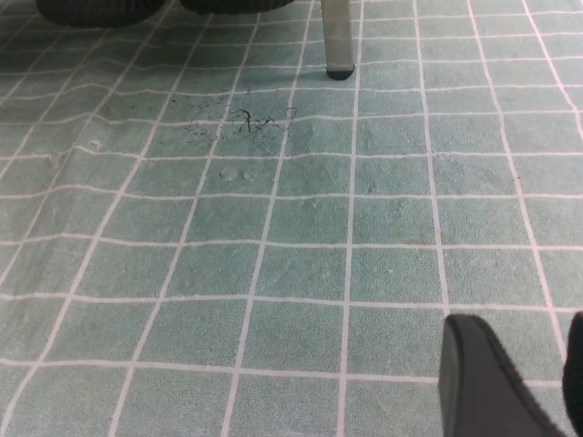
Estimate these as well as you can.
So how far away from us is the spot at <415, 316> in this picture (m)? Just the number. 0.268
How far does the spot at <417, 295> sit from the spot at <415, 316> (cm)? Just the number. 1.3
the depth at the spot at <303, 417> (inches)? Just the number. 9.3
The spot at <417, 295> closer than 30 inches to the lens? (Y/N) Y
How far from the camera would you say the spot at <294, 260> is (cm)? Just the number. 30.3
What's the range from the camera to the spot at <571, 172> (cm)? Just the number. 32.9
